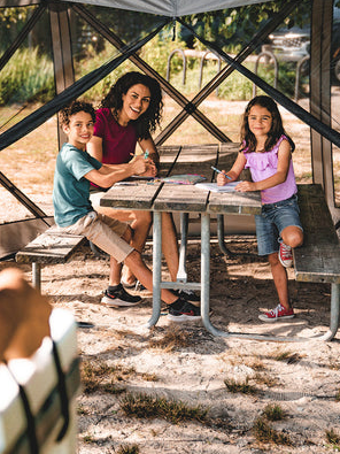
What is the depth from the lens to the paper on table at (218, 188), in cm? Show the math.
Edges: (194, 185), (237, 184)
True size across the view ≈ 29.1 cm
Size in the image = √((237 − 194)² + (185 − 184)²) = 43 px
Focal length ≈ 760 px
Distance from the camera = focal length × true size / size in the image = 760 × 29.1 / 43 = 514.3 cm
